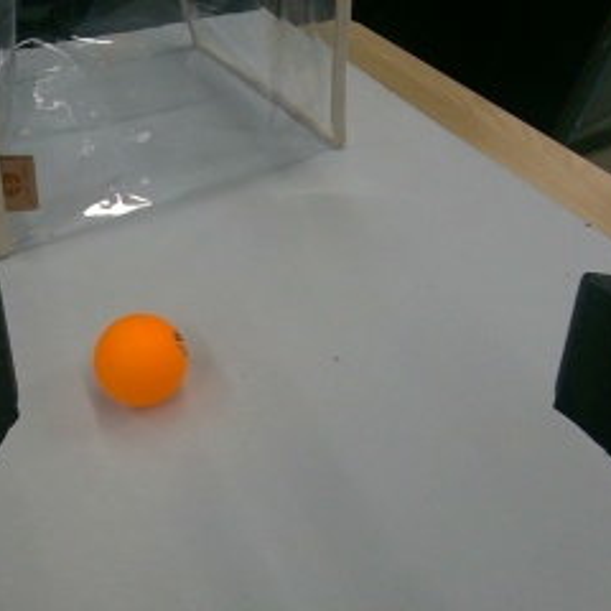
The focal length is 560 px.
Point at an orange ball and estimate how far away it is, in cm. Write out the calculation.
Pixel: (141, 352)
Endpoints: (101, 380), (183, 340)
Size in the image = √((183 − 101)² + (380 − 340)²) = 91 px
Actual size ≈ 3.8 cm
Depth = focal length × actual size / size in the image = 560 × 3.8 / 91 = 23.4 cm
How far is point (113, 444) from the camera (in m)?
0.235
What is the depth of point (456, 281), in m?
0.308
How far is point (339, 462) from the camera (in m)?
0.231
